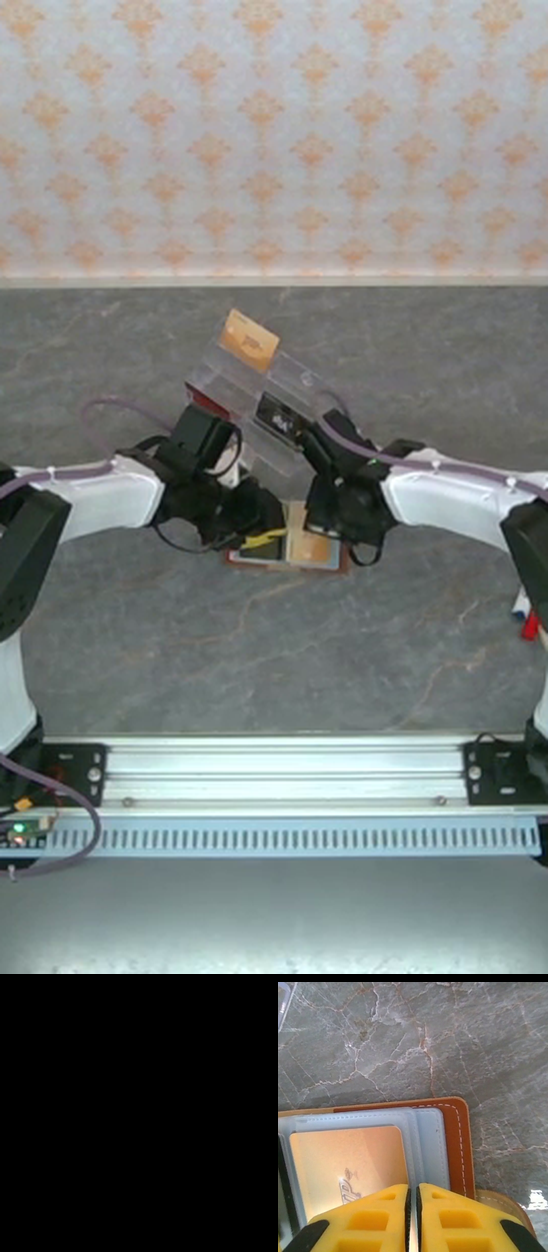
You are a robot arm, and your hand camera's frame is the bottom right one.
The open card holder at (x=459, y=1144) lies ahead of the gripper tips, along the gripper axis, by 0.9 cm.
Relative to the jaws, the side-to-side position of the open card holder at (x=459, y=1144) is 1.8 cm right.
